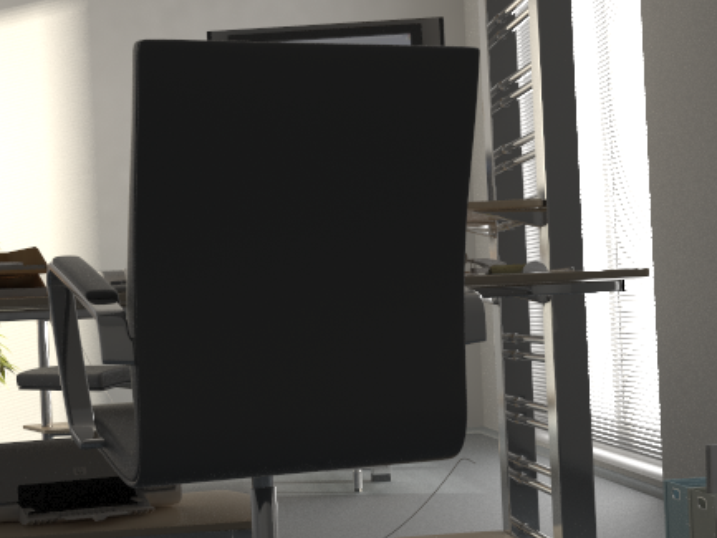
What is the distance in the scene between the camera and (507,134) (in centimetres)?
345

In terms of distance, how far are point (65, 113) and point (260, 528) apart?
5.51 m

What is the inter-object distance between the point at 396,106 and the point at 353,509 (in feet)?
10.3

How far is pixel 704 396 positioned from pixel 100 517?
7.38ft

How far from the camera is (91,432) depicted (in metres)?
2.22

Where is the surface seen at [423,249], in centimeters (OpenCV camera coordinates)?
(9, -3, 210)

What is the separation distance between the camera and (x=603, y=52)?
5.68 metres

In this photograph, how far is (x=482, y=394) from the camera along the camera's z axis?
7698 mm

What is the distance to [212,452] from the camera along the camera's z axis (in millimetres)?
2007

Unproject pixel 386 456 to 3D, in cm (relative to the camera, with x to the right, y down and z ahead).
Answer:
(4, 27, 212)

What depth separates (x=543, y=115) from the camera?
298 centimetres

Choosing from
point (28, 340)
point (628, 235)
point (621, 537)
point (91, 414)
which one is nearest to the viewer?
point (91, 414)

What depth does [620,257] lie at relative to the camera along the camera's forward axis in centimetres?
553

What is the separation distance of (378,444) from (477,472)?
152 inches

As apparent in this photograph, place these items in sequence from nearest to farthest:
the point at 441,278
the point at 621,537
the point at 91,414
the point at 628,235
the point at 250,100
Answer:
the point at 250,100 < the point at 441,278 < the point at 91,414 < the point at 621,537 < the point at 628,235

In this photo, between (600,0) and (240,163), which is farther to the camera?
(600,0)

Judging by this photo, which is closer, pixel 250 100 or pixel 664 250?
pixel 250 100

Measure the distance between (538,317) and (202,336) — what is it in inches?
190

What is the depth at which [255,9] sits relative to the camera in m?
7.61

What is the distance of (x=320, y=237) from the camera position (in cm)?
205

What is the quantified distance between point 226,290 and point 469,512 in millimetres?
2925

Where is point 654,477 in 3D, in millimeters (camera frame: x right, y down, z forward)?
(1022, 719, 5035)

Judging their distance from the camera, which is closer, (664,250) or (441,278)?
(441,278)
